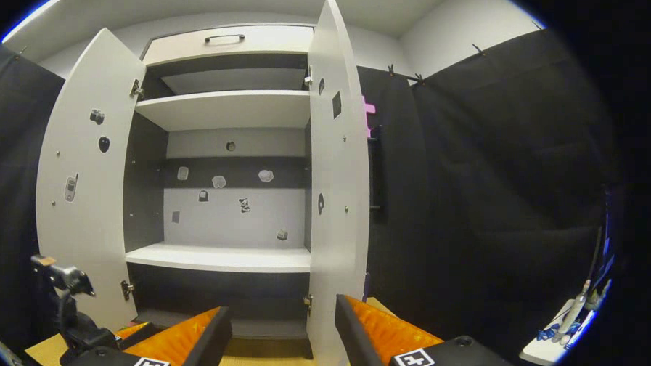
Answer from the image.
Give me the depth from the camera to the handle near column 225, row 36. 498 mm
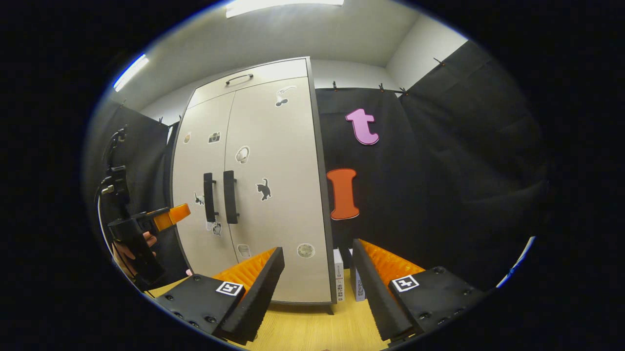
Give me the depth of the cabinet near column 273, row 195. 349 mm
